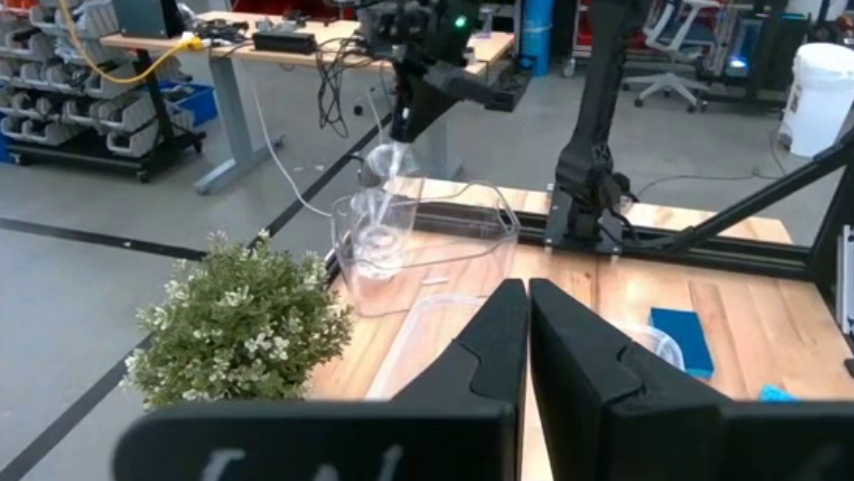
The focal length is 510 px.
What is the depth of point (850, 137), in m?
0.66
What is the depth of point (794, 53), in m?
3.52
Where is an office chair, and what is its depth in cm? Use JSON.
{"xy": [683, 27], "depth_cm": 356.1}
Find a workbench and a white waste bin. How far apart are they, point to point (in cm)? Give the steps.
Workbench: pixel (336, 31), depth ≈ 232.9 cm
White waste bin: pixel (825, 89), depth ≈ 289.6 cm
Offset in the image plane ≈ 266.9 cm
Depth offset = 289.6 - 232.9 = 56.7 cm
Total distance = √(offset in the image plane² + depth offset²) = √(266.9² + 56.7²) = 272.9 cm
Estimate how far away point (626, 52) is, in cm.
68.8
